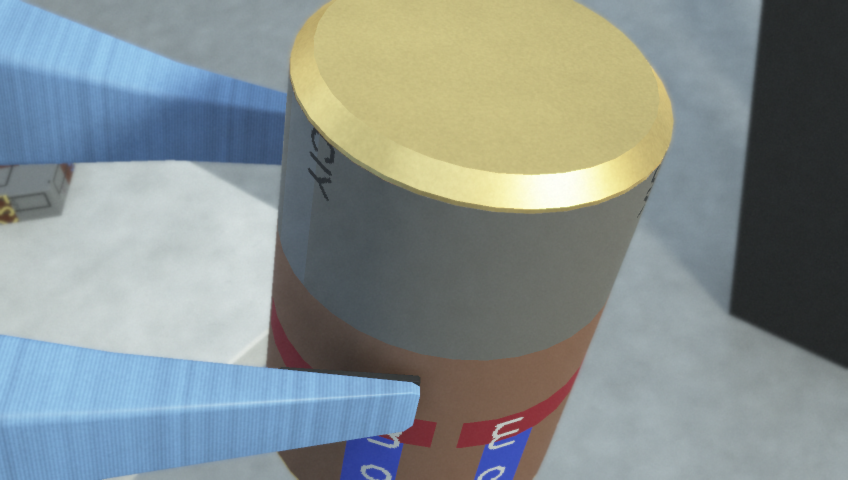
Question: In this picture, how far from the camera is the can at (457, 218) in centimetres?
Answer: 17.6

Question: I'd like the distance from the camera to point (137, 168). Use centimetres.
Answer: 87.8

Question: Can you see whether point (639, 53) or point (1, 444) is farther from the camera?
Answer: point (639, 53)

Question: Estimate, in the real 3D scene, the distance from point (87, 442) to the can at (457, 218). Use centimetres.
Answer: 7.6

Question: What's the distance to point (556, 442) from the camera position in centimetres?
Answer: 163.1

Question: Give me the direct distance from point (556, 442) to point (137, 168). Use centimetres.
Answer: 95.2

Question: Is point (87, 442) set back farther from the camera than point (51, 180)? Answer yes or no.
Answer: no

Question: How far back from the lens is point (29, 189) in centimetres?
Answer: 82.7

